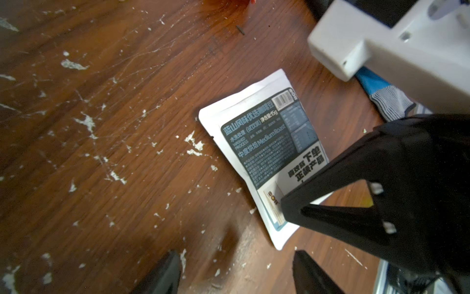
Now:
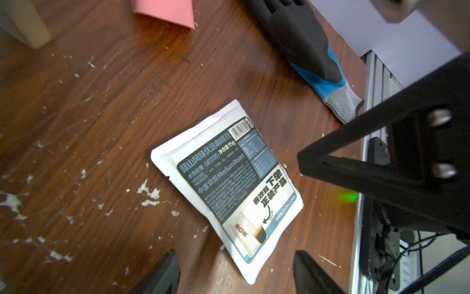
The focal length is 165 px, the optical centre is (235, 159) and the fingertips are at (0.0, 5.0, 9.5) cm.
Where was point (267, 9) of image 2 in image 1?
out of view
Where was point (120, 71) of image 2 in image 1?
[184, 31]
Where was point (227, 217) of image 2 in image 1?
[262, 183]
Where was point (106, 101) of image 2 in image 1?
[169, 55]
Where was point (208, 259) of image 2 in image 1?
[238, 218]
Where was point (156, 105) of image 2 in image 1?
[210, 67]
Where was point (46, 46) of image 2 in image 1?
[129, 0]
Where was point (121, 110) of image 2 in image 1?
[181, 65]
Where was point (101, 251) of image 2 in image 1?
[149, 183]
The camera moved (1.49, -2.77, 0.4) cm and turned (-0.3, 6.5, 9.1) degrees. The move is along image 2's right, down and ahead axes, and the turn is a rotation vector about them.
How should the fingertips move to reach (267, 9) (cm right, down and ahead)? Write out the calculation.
Same point in image 1: out of view, so can't triangulate
Depth by eye ≈ 19.4 cm
Right of the camera ≈ 3.8 cm
Down from the camera ≈ -16.5 cm
From the fingertips = (right, down, depth) - fingertips = (3.8, -16.5, 19.4) - (0.0, 5.0, 9.5) = (3.8, -21.5, 9.9) cm
Is that point where the fingertips would close? no
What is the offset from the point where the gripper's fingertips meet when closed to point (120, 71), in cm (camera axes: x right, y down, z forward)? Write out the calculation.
Same point in image 1: (184, 31)
Lens distortion: small, but non-square pixels can throw off triangulation
Depth by eye ≈ 12.5 cm
Right of the camera ≈ -8.7 cm
Down from the camera ≈ -6.3 cm
From the fingertips = (right, down, depth) - fingertips = (-8.7, -6.3, 12.5) - (0.0, 5.0, 9.5) = (-8.7, -11.3, 3.0) cm
Is that point where the fingertips would close? no
